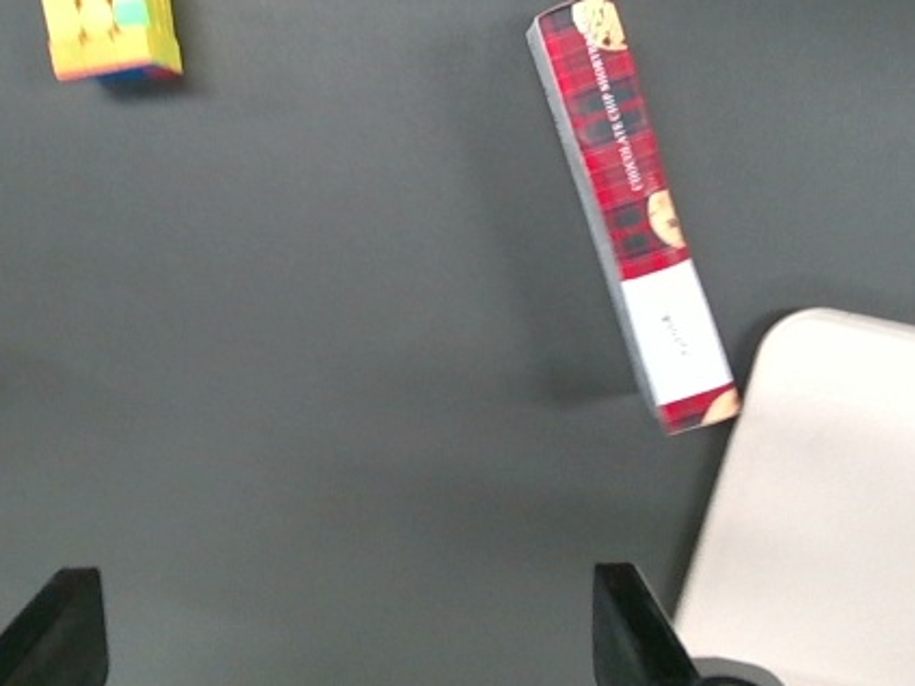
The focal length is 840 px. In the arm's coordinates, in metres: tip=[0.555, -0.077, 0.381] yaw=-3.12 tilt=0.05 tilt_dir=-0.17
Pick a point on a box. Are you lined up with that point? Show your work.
Box: pixel (578, 40)
Where the gripper would land: (409, 289)
Error right in the image ≈ 0.090 m
Error up in the image ≈ 0.140 m
Image right, in the arm's axes = (cos(yaw), sin(yaw)) = (cos(-3.12), sin(-3.12)) = (-1.000, -0.022)
Image up, in the arm's axes = (-sin(yaw), cos(yaw)) = (0.022, -1.000)
Move = error right · image right + error up · image up = 0.090 · (-1.000, -0.022) + 0.140 · (0.022, -1.000) = (-0.087, -0.142) m
New position = tip + move = (0.555, -0.077) + (-0.087, -0.142) = (0.468, -0.219) m
Length of the move = √((-0.087)² + (-0.142)²) = 0.167 m
Lined up (within 0.02 m)? 0.167 ≥ 0.02, so no
